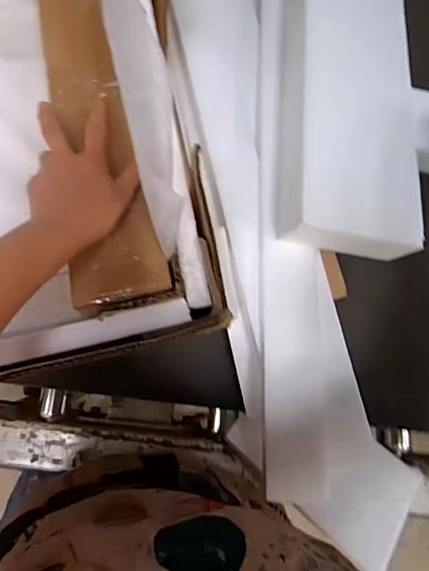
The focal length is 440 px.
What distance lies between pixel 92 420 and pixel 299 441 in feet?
0.796

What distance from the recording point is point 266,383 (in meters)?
0.490

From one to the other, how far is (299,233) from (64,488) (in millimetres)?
346

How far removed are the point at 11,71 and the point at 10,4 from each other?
117 mm

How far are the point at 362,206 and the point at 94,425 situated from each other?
403 millimetres

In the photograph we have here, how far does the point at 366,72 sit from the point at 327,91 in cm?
6.3

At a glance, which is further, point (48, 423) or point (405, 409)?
point (405, 409)

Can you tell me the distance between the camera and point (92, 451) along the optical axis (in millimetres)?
531

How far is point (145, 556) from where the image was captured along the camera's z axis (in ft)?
0.844

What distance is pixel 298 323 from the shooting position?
1.646 feet

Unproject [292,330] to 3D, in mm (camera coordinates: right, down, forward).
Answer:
(83, 44, 500)

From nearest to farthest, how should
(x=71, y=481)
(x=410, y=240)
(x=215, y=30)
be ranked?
1. (x=71, y=481)
2. (x=410, y=240)
3. (x=215, y=30)

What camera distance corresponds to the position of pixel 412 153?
1.693ft

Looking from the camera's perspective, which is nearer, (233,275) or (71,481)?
(71,481)

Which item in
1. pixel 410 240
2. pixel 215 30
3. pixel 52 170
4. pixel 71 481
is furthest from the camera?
pixel 215 30

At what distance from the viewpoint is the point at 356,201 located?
507mm

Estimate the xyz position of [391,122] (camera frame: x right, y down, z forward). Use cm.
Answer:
(21.8, -20.3, 52.2)

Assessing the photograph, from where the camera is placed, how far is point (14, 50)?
0.491 m

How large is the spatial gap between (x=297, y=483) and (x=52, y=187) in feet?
1.190

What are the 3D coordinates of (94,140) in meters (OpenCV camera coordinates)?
(-0.111, -0.134, 0.379)

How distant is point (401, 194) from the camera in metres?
0.500

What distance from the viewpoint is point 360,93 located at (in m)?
0.513
